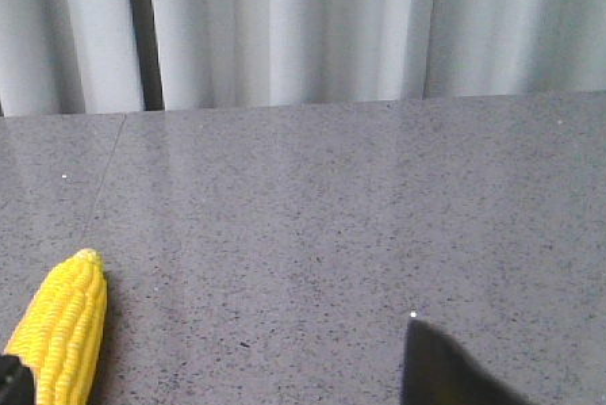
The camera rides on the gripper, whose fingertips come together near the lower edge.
Question: What's the approach distance from the fingertips to the corn?
Answer: The corn lies ahead of the gripper tips, along the gripper axis, by 20.2 cm.

Question: Is the corn to the gripper's left or to its right?
Answer: To grasp the corn, the jaws have to slide left.

